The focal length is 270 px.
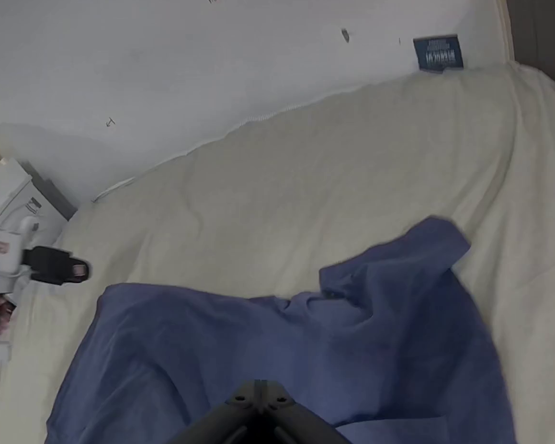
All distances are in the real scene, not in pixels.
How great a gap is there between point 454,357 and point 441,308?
0.049 meters

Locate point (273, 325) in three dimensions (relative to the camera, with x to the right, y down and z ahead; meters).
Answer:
(-0.004, 0.110, 0.275)

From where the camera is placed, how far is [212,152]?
0.796m

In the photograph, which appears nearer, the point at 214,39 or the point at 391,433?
the point at 391,433

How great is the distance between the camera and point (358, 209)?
1.198ft

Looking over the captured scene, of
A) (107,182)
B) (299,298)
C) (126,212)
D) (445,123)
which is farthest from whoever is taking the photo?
(107,182)

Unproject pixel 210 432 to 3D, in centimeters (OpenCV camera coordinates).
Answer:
(-1.9, 5.9, 6.0)

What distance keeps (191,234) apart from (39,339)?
0.523m

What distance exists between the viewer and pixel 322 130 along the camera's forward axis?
0.607 meters

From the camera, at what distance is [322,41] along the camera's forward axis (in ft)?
2.554

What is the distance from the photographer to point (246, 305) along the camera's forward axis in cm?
30.6

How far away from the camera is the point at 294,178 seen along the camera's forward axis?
19.29 inches

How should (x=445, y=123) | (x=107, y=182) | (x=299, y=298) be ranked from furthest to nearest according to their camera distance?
(x=107, y=182), (x=445, y=123), (x=299, y=298)

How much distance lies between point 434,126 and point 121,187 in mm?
1077

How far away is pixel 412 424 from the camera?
153 mm

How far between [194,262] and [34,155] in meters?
1.437

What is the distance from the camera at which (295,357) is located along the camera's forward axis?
9.53 inches

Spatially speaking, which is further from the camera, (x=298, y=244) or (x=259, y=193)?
(x=259, y=193)

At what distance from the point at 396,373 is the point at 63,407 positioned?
1.702 feet

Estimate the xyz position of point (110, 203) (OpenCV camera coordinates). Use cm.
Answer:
(-62.2, -8.9, 90.1)

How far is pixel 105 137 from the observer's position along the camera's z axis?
1039 mm

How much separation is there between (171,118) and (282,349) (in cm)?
100.7

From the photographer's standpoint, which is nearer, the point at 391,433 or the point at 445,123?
the point at 391,433
